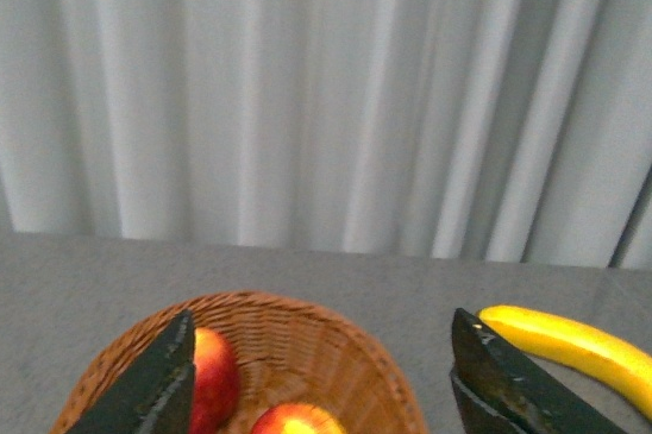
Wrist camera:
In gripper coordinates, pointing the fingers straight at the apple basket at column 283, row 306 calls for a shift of 0.3 centimetres right and 20.4 centimetres down.
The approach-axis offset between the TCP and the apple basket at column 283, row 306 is 24.2 centimetres.
